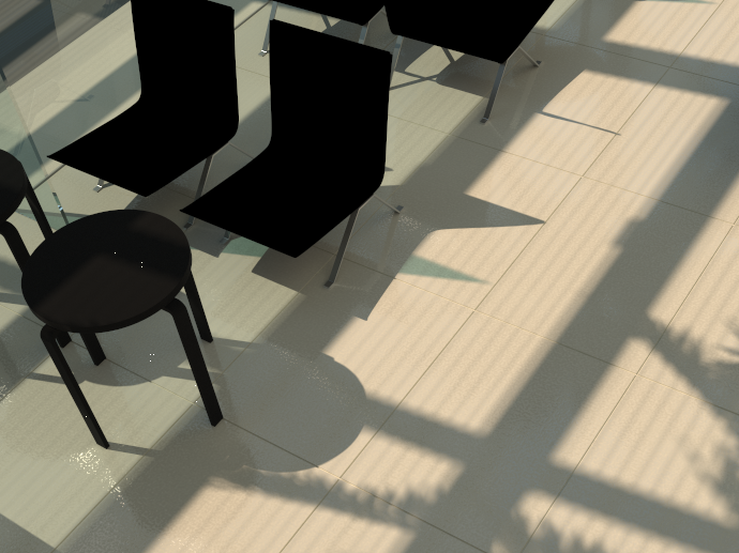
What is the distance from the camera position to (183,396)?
427 centimetres

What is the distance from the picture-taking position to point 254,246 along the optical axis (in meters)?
4.98

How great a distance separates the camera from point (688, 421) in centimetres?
392

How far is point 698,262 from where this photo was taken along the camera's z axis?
462 centimetres

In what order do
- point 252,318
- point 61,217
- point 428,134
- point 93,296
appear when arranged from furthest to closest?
point 428,134, point 61,217, point 252,318, point 93,296

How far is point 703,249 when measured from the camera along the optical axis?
4681mm

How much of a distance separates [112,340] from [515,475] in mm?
2075

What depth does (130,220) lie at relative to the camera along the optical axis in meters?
3.98

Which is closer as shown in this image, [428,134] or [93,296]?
[93,296]

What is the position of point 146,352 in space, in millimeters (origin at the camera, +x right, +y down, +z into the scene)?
(-1074, 364, 4492)

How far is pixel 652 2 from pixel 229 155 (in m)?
2.89

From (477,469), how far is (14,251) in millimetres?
2211

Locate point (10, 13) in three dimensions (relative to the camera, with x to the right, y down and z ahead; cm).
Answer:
(-183, -131, 508)

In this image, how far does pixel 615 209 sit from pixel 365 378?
166cm

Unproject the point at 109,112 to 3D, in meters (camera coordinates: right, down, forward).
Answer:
(-1.55, -0.95, 5.84)

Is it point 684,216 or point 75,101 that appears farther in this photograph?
point 75,101

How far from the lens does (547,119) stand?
556 cm

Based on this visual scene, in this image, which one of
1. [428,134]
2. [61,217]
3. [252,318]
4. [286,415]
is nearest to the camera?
[286,415]

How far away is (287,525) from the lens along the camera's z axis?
12.2 feet

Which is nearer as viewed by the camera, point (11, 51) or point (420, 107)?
point (11, 51)

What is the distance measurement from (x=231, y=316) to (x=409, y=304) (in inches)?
34.4

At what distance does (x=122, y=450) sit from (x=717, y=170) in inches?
132

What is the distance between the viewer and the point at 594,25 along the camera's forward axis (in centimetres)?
622
